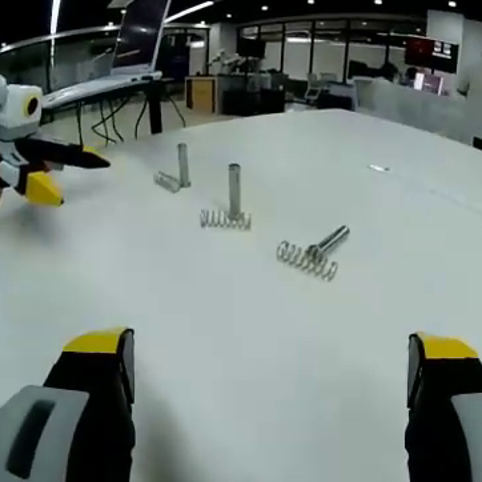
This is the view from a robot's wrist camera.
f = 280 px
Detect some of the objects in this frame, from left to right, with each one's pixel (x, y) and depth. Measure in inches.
1. metal spring: [163, 179]; 14.6 in
2. metal bolt: [184, 177]; 14.2 in
3. metal spring: [208, 219]; 11.6 in
4. metal bolt: [235, 171]; 10.6 in
5. metal spring: [298, 257]; 9.6 in
6. white chair: [317, 83]; 216.5 in
7. metal bolt: [318, 252]; 9.4 in

